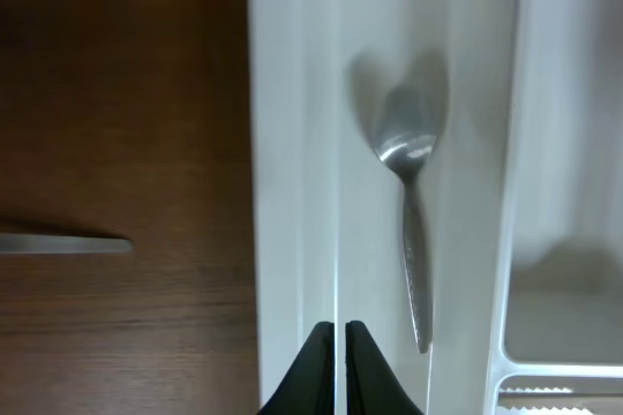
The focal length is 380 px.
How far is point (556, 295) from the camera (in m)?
0.189
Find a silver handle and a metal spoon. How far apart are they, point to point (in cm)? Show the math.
Silver handle: pixel (413, 231), depth ≈ 19.2 cm
Metal spoon: pixel (405, 137), depth ≈ 18.3 cm
Difference in the image plane ≈ 4.7 cm
Depth difference = 19.2 − 18.3 = 0.9 cm
Distance = √(difference in the image plane² + depth difference²) = √(4.7² + 0.9²) = 4.8 cm
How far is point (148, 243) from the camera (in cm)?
20.1
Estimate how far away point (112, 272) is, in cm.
20.4
